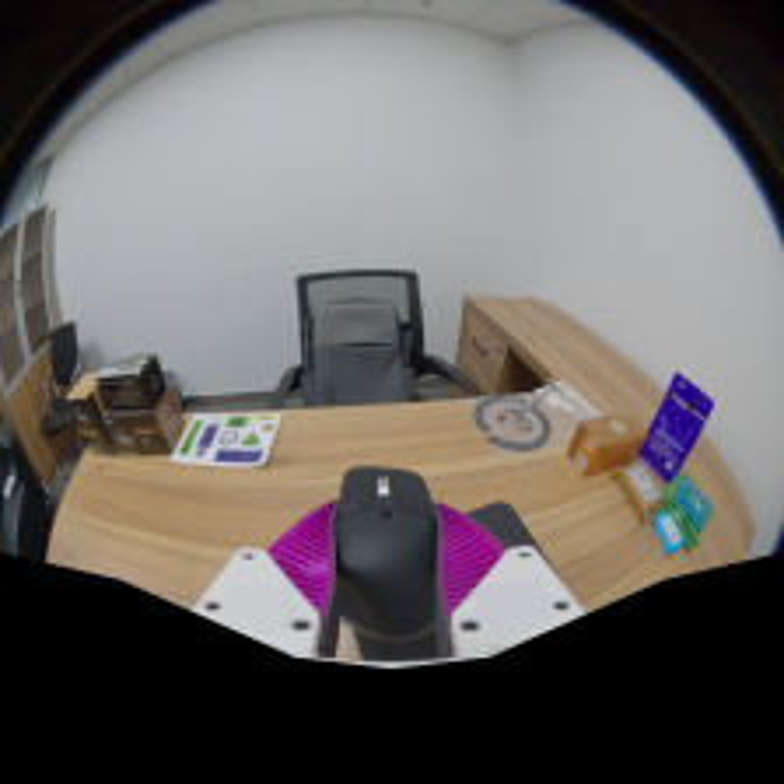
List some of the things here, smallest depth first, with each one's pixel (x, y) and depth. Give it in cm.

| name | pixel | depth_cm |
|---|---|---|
| brown cardboard box | [155, 432] | 40.3 |
| small brown box | [596, 446] | 40.5 |
| sticker sheet | [208, 439] | 48.2 |
| black office chair | [362, 330] | 92.0 |
| wooden cabinet | [488, 358] | 112.8 |

